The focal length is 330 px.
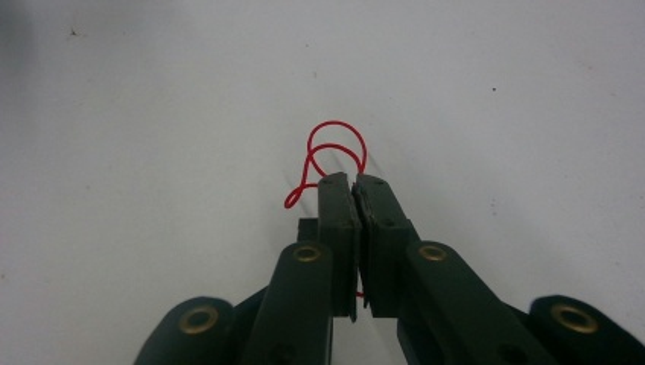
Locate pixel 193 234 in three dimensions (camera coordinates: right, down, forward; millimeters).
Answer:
(-51, 21, 132)

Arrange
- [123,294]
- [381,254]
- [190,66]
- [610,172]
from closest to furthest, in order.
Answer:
[381,254]
[123,294]
[610,172]
[190,66]

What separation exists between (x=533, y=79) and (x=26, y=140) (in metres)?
0.247

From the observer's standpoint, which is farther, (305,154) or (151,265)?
(305,154)

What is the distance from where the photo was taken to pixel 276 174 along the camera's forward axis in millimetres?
143

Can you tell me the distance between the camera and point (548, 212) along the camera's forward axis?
135 millimetres

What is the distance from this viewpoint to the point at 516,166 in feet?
0.473

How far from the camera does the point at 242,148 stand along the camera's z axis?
0.491ft

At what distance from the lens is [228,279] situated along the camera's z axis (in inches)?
4.88

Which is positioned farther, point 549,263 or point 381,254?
point 549,263

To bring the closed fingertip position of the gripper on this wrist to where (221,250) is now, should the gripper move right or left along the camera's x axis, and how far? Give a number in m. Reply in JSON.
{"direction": "left", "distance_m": 0.048}

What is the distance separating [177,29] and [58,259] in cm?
13.1

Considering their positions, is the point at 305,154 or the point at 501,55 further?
the point at 501,55

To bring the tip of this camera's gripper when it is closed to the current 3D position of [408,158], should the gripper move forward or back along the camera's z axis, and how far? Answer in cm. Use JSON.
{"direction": "forward", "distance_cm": 3.4}

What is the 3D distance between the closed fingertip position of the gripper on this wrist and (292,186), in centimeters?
3.6

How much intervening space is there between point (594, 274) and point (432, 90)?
0.333 ft

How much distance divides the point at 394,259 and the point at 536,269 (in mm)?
82

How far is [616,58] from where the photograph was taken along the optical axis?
0.172 m

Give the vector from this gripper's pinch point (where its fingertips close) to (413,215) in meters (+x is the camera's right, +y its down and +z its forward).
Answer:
(0.028, 0.007, 0.022)

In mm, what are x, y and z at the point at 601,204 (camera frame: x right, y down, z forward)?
(116, 9, 136)

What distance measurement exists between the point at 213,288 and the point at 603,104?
196 mm

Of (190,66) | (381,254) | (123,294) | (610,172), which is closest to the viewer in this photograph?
(381,254)

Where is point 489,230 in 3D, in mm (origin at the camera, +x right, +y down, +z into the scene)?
(67, 19, 131)

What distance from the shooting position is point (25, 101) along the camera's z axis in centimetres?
16.3

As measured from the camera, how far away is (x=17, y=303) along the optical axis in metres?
0.121

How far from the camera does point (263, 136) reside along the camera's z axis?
5.99 inches

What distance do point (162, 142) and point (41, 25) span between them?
0.117 m
